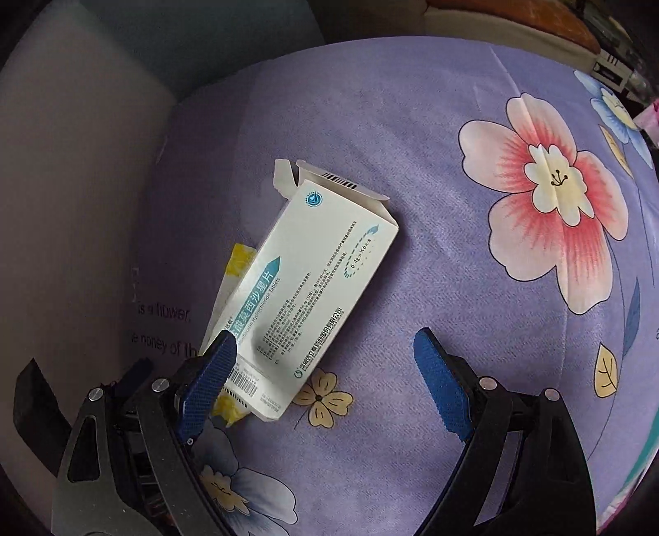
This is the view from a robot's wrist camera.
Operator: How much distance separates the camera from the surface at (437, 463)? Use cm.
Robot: 11.1 centimeters
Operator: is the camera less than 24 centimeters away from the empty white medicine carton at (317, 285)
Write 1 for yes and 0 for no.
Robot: 1
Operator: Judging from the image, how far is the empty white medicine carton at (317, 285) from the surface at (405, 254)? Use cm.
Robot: 5.4 centimeters
